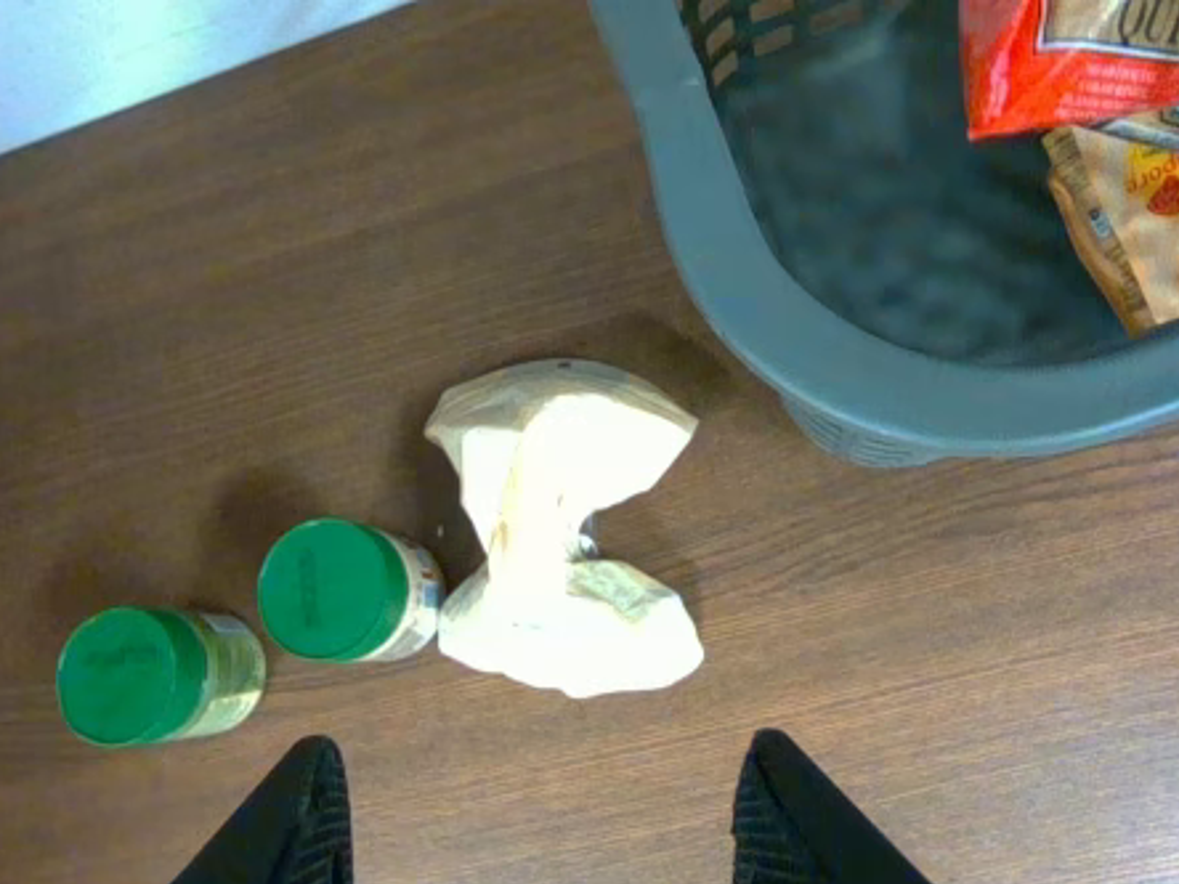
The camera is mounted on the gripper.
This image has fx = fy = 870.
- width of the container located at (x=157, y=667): 6.3 cm.
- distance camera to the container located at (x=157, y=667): 40.4 cm.
